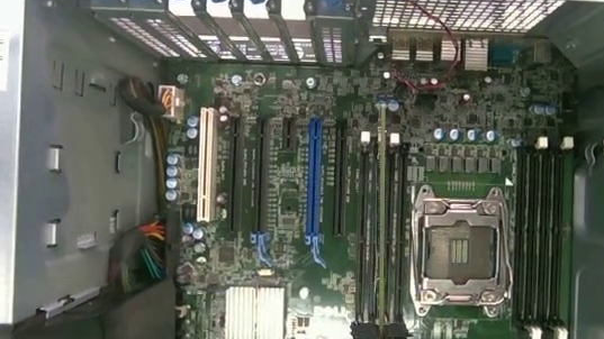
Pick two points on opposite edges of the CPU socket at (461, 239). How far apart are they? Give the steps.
Actual size ≈ 8.3 cm
Edge pixels: (461, 199), (461, 304)
Size in the image = 304 - 199 = 105 px
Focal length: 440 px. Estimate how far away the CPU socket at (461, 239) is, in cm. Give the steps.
Distance = focal length · actual size / size in the image = 440 · 8.3 / 105 = 34.8 cm
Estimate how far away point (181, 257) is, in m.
0.343
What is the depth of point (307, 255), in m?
0.346
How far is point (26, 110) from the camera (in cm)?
20.4
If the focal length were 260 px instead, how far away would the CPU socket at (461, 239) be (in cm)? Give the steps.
Distance = focal length · actual size / size in the image = 260 · 8.3 / 105 = 20.6 cm
